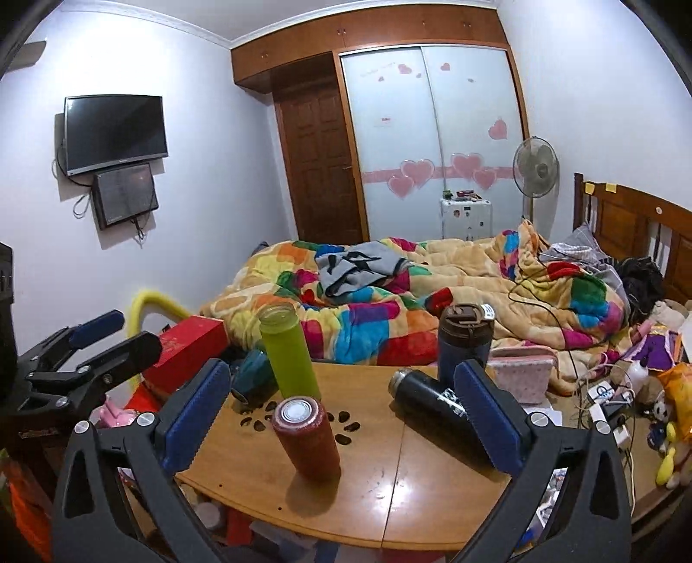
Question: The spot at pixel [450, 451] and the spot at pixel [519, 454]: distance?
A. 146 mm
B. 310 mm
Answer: B

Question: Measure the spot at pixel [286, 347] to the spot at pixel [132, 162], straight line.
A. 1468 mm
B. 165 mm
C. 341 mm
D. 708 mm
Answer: A

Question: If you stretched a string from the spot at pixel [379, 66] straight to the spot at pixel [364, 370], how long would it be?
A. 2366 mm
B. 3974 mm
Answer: A

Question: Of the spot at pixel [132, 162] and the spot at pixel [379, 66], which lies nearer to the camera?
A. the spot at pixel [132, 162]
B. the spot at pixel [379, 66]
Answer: A

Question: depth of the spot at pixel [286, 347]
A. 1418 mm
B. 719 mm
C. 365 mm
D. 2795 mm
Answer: C

